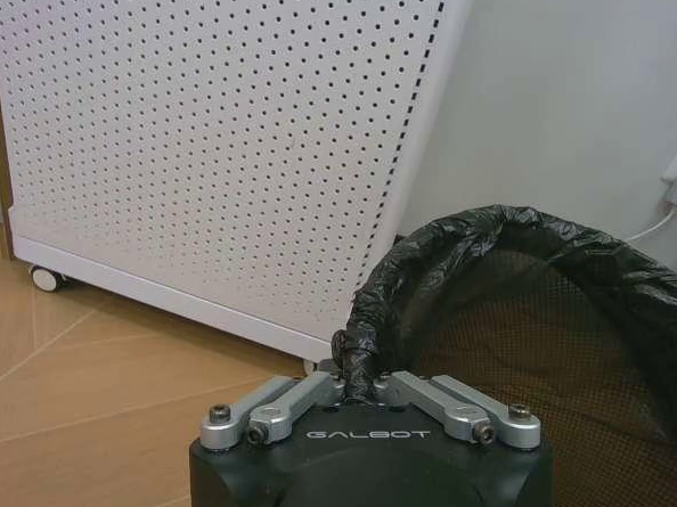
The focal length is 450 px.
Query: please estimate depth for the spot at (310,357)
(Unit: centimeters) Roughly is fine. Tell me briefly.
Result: The camera sees the spot at (310,357) at a depth of 65 cm.
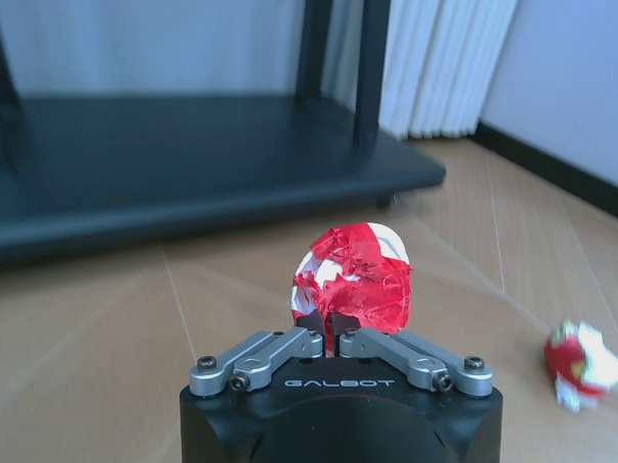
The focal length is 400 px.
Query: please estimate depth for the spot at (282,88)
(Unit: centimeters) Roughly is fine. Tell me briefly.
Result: The camera sees the spot at (282,88) at a depth of 91 cm.
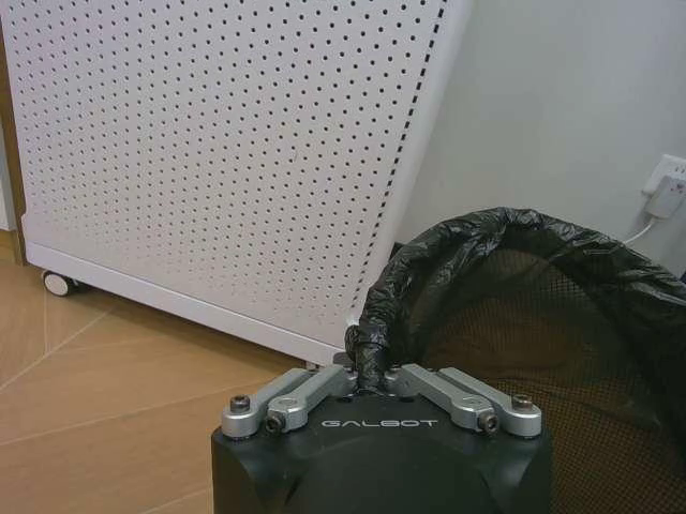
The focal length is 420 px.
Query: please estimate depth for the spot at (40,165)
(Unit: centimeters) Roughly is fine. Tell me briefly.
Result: The camera sees the spot at (40,165) at a depth of 60 cm.
